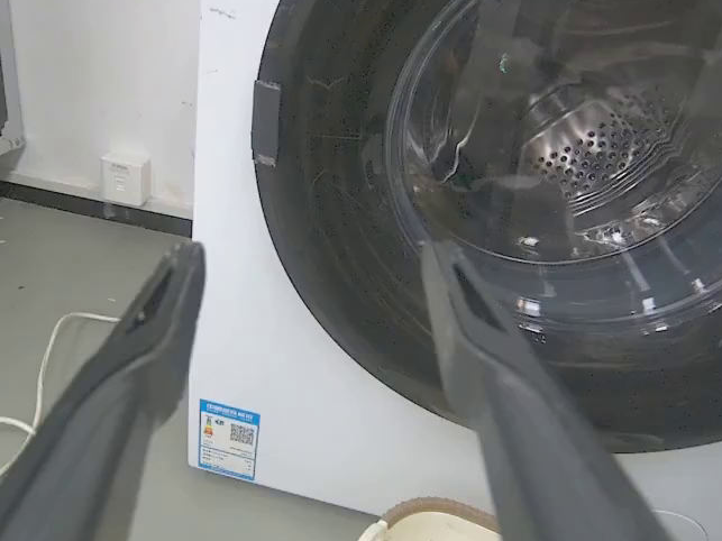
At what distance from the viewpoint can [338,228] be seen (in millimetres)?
438

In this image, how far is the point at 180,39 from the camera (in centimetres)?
96.3

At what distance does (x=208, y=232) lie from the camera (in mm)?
484

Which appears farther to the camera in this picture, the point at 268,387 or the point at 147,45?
the point at 147,45

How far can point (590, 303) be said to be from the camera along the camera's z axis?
479 mm

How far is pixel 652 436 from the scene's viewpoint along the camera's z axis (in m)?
0.45

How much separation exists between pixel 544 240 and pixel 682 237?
106 mm

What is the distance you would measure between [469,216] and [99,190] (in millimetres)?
951

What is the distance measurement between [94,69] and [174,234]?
372mm

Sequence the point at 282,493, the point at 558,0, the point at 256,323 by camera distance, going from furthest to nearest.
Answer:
the point at 282,493, the point at 256,323, the point at 558,0

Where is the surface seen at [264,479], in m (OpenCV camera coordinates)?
(-0.112, 0.240, 0.644)

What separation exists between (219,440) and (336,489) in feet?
0.46

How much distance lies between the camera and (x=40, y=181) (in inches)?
45.62

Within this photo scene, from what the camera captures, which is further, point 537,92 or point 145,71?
point 145,71

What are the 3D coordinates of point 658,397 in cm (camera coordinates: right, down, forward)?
(22.5, 9.6, 44.0)

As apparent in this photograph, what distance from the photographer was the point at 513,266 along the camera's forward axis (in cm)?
49.4

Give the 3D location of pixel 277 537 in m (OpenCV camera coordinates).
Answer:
(-0.094, 0.298, 0.632)

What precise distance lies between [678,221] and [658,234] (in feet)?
0.06

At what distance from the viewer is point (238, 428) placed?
0.61 metres

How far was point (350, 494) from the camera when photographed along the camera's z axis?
2.079ft

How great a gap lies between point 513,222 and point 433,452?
25.3 centimetres

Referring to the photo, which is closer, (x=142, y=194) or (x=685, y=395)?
(x=685, y=395)

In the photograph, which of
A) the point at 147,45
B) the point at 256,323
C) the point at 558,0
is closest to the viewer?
the point at 558,0
